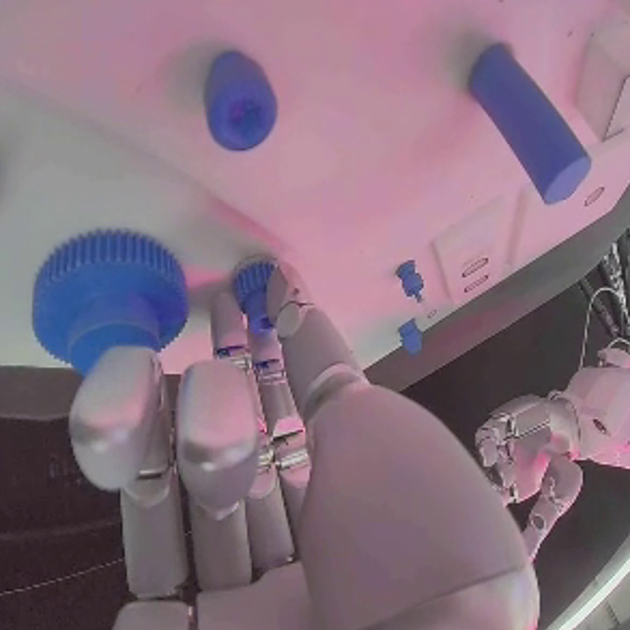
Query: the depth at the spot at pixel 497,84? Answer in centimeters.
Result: ~7.1cm
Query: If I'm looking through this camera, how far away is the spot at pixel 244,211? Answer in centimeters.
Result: ~11.1cm
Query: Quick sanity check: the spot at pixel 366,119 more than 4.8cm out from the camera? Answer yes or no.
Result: yes
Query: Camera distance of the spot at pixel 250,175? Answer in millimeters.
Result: ~99mm
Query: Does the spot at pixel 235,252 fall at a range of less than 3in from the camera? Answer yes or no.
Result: no
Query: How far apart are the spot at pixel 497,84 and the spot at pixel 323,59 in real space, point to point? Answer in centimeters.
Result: ~5.3cm
